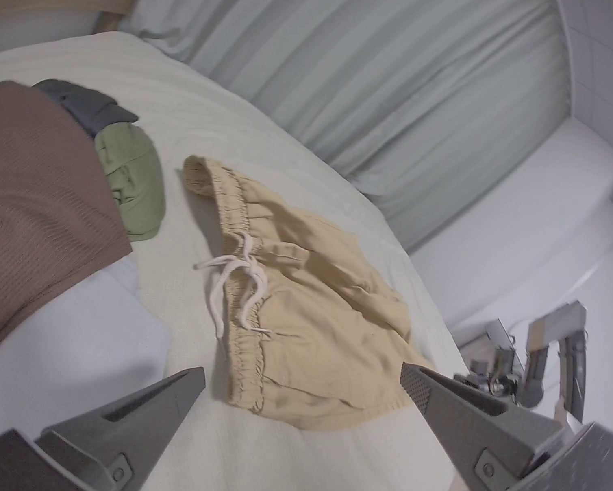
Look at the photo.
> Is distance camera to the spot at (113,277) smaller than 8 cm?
no
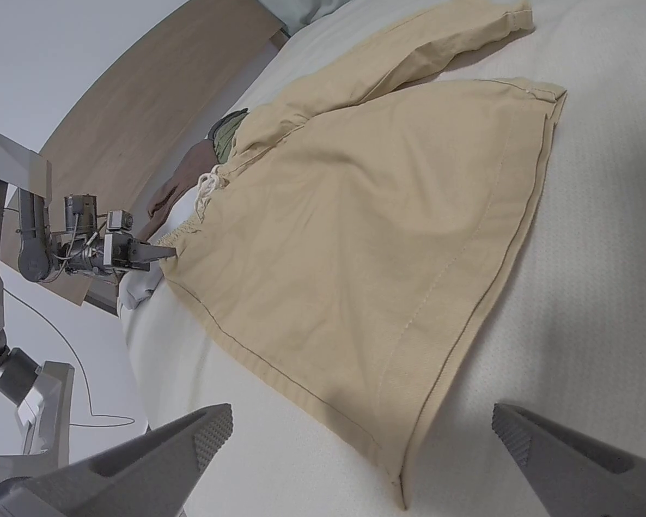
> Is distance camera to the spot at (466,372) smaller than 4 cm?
no
